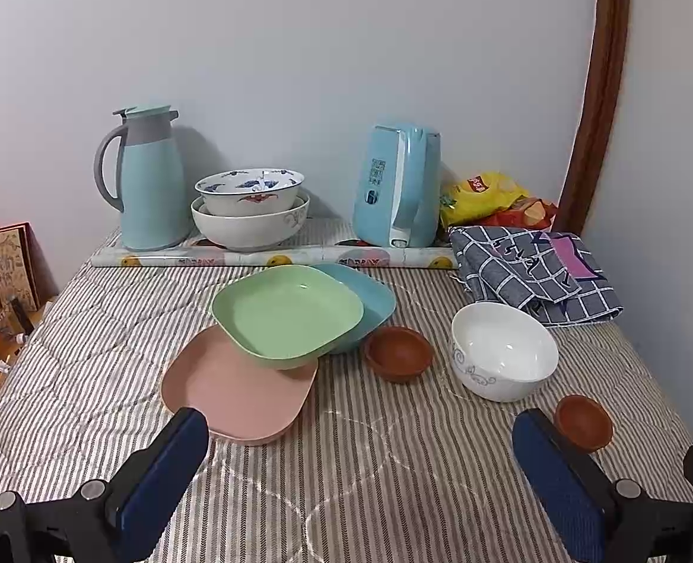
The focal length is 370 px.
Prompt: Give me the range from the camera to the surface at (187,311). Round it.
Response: 44 centimeters

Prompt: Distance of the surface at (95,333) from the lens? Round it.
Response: 39 centimeters

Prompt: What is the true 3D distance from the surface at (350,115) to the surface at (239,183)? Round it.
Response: 24 centimeters

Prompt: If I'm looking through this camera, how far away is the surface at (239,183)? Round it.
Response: 63 centimeters

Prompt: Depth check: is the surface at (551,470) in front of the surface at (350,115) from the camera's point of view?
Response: Yes

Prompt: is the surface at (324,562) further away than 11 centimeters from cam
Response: Yes

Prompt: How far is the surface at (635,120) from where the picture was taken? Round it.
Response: 50 centimeters

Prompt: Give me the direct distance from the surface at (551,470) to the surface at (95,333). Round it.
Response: 50 centimeters

